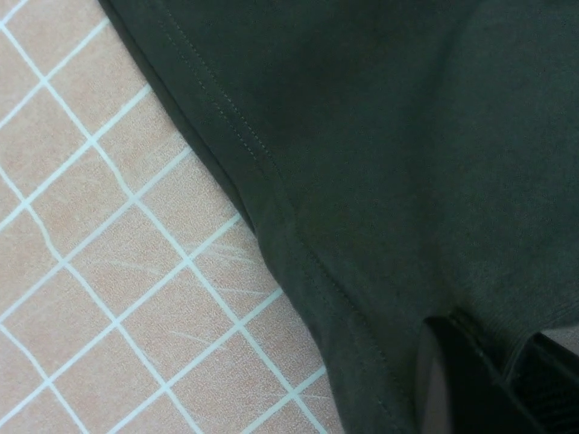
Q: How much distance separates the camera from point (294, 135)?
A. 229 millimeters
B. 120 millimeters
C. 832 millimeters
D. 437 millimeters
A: A
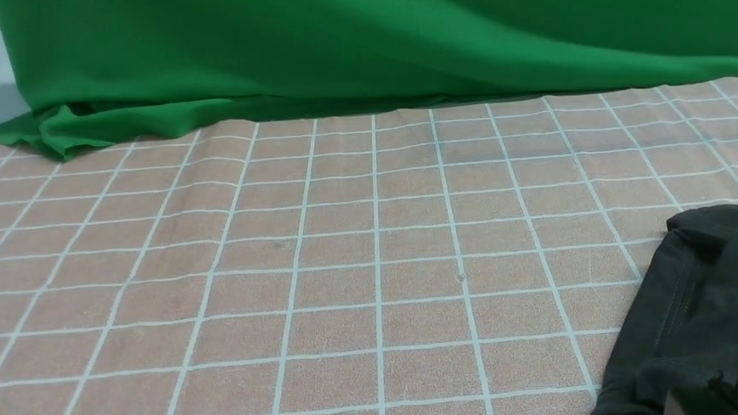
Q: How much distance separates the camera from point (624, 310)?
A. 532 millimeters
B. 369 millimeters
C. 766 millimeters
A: B
